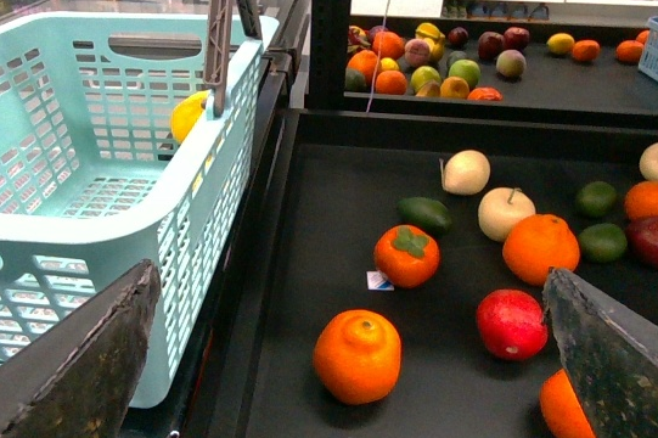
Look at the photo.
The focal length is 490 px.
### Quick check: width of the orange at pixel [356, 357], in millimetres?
Approx. 91 millimetres.

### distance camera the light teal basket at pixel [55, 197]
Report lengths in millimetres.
Approx. 535 millimetres.

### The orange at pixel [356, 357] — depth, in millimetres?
Approx. 473 millimetres.

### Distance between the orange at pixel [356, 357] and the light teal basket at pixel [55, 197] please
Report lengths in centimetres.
Approx. 36.7 centimetres.

